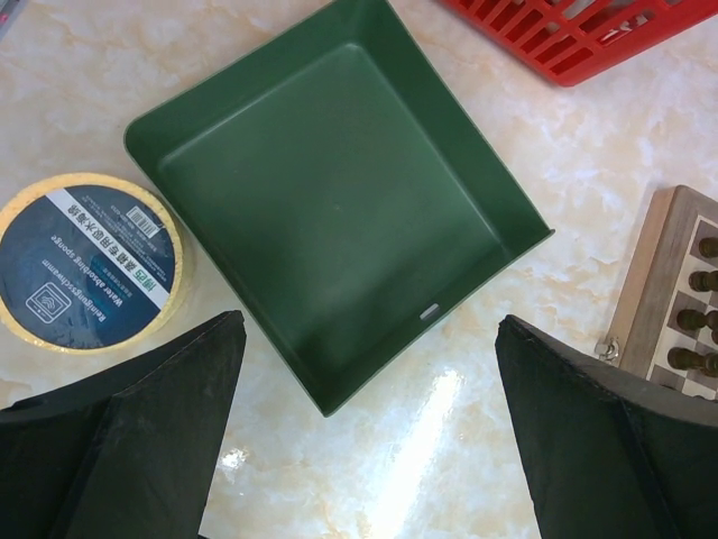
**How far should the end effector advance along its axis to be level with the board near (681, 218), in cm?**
17.4 centimeters

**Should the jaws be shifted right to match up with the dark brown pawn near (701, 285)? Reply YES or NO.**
YES

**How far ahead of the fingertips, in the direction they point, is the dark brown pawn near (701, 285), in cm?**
12.7 centimeters

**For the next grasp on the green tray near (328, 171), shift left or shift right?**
left

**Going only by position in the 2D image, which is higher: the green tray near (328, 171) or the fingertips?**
the green tray near (328, 171)

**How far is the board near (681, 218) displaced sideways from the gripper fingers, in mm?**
right 249 millimeters

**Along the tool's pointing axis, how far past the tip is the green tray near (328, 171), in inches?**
7.0 inches

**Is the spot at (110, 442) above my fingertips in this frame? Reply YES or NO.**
NO

